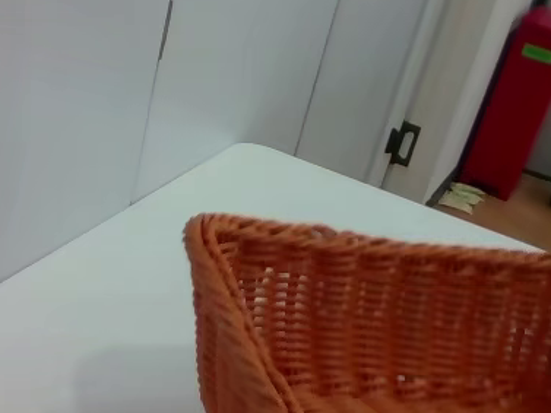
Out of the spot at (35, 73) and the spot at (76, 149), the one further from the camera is the spot at (76, 149).
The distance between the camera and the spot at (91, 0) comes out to 0.535 m.
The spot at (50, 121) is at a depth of 0.547 m.
